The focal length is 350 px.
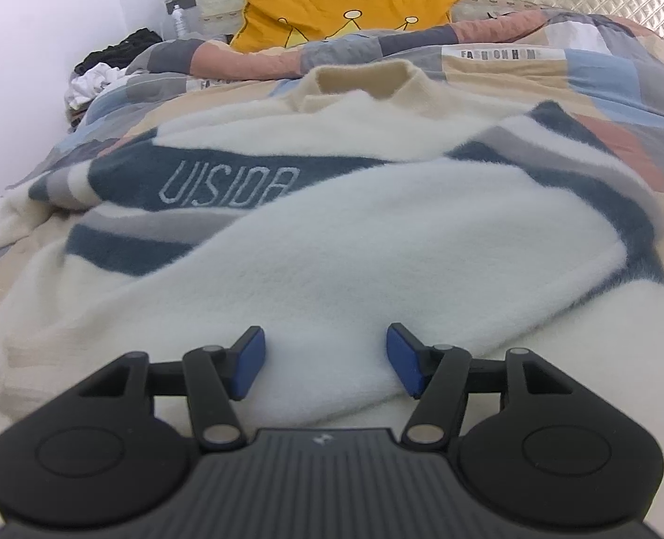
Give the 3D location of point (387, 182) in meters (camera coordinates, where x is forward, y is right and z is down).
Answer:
(0.203, 0.034, -0.053)

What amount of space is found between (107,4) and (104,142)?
116.7 cm

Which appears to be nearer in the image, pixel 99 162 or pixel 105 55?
pixel 99 162

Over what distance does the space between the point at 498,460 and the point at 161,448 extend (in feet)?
0.189

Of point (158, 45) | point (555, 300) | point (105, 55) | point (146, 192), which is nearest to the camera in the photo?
point (555, 300)

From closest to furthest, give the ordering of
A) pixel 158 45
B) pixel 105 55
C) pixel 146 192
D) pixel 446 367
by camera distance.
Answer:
pixel 446 367 → pixel 146 192 → pixel 158 45 → pixel 105 55

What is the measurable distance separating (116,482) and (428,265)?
0.498ft

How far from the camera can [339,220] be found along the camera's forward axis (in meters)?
0.189

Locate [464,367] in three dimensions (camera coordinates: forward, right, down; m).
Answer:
(0.082, 0.034, 0.026)

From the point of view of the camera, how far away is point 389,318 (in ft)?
0.502

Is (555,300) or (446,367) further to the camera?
(555,300)

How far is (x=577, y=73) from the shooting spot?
432mm

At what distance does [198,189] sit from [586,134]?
0.368m

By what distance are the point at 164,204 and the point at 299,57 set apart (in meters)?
0.501

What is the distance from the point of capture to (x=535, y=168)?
19.4 centimetres

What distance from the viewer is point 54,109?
0.881 meters

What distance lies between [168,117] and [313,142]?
382mm

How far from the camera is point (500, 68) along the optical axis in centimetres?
49.3

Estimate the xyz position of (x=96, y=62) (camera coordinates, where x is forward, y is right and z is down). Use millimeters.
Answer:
(880, -875, -752)

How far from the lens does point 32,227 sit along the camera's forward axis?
329 mm

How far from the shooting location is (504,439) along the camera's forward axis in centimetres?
5.2

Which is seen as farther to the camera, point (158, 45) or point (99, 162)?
point (158, 45)

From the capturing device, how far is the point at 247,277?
0.585ft
